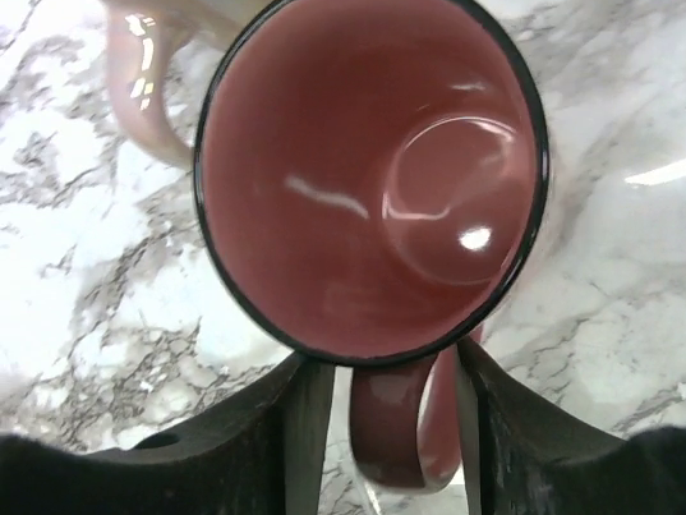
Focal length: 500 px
Input: In a frame centered on the mug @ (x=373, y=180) with image x pointing right, is the x coordinate of the handle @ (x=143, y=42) positive or negative?
[A] positive [B] negative
Output: B
Input: To move the handle onto the spot of the mug by the shortest path, which way does it go in the image, left or right?
[A] right [B] left
Output: A
Input: If the photo were flipped upside down, which of the handle or the mug would end up nearer the top edge?
[A] the mug [B] the handle
Output: A
